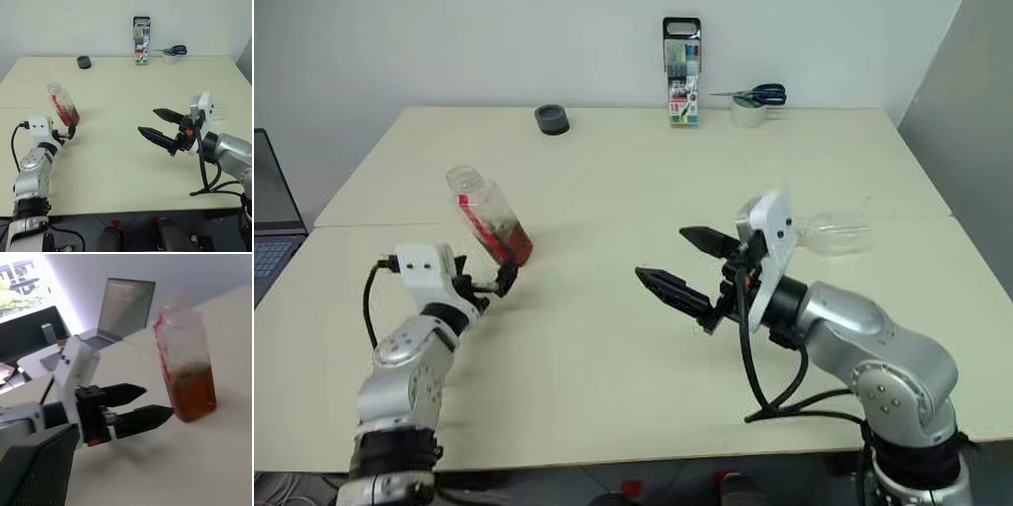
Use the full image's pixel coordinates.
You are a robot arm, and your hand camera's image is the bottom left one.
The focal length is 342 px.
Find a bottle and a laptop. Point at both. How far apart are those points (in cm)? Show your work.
Bottle: pixel (184, 368), depth ≈ 40.1 cm
Laptop: pixel (125, 303), depth ≈ 118.8 cm
Offset in the image plane ≈ 33.8 cm
Depth offset = 118.8 - 40.1 = 78.7 cm
Straight-line distance = √(offset in the image plane² + depth offset²) = √(33.8² + 78.7²) = 85.7 cm
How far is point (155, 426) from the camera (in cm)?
39.1
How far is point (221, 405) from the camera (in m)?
0.456
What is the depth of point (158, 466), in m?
0.386
